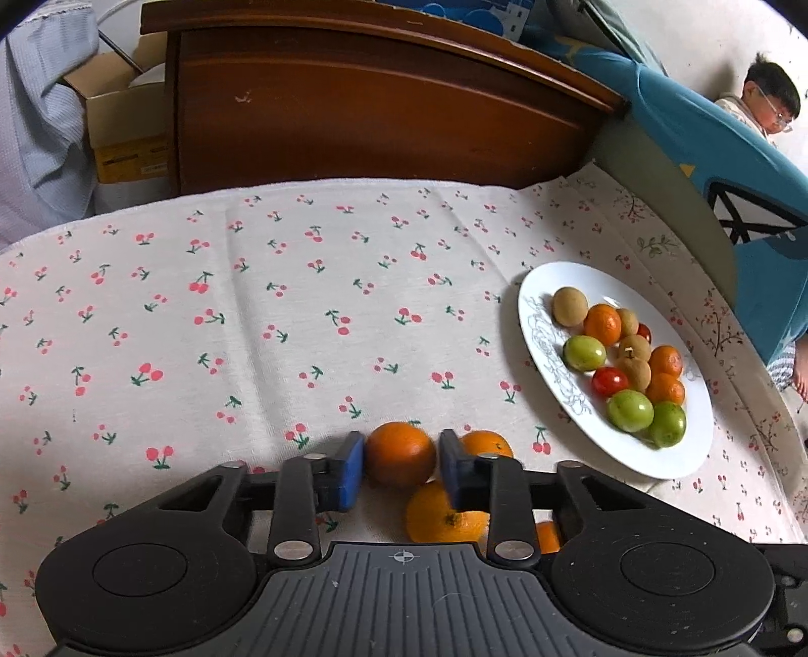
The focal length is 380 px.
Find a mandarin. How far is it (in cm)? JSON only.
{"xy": [401, 455], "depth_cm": 14.0}
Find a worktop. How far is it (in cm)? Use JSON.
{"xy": [252, 329], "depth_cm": 19.2}
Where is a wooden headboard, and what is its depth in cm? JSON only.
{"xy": [379, 116], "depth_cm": 29.8}
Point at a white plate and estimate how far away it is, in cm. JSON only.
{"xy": [546, 374], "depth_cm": 21.2}
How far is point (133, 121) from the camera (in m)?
0.295
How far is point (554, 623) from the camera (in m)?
0.042
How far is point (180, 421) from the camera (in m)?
0.150
